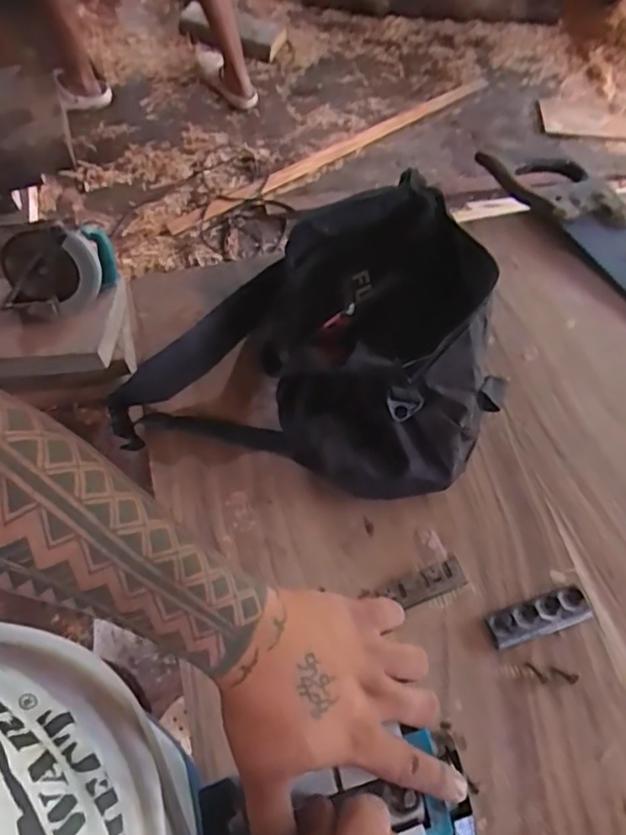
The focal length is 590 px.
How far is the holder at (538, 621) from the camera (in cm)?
58.2
